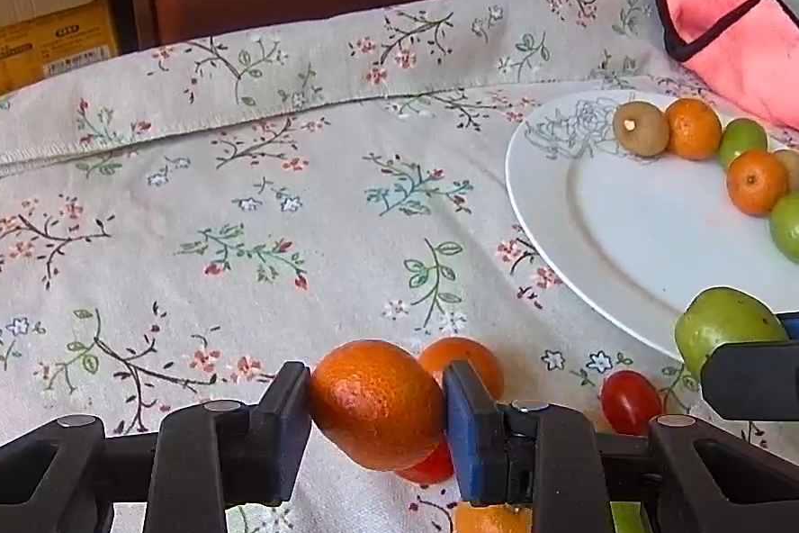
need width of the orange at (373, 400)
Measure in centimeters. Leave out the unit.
3.2
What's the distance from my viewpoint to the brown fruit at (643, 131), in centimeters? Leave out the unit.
32.0
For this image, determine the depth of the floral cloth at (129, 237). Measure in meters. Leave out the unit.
0.271
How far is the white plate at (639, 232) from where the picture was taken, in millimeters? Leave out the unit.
288
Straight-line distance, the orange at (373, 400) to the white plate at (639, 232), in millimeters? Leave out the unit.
191
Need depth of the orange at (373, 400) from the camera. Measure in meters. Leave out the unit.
0.140
